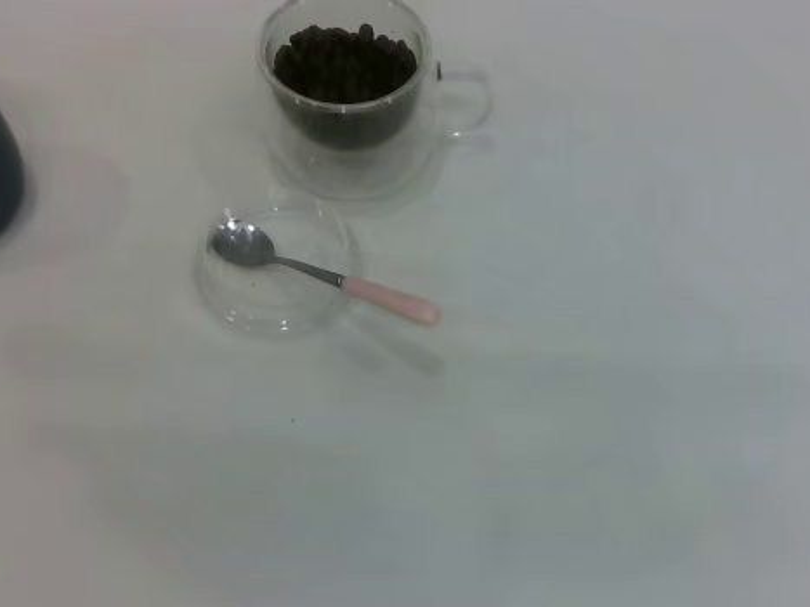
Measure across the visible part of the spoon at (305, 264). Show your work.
Real span ≈ 13.0 cm
Endpoints: (213, 234), (439, 309)
Span in pixels = √((439 − 213)² + (309 − 234)²) = 238 px
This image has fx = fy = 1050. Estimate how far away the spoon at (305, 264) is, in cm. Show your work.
Distance from the camera = focal length × real span / span in pixels = 1050 × 13.0 / 238 = 57.4 cm
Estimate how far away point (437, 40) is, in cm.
63.8
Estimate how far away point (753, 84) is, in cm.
63.2
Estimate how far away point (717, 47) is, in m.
0.65
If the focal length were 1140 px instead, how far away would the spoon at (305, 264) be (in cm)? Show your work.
Distance from the camera = focal length × real span / span in pixels = 1140 × 13.0 / 238 = 62.3 cm
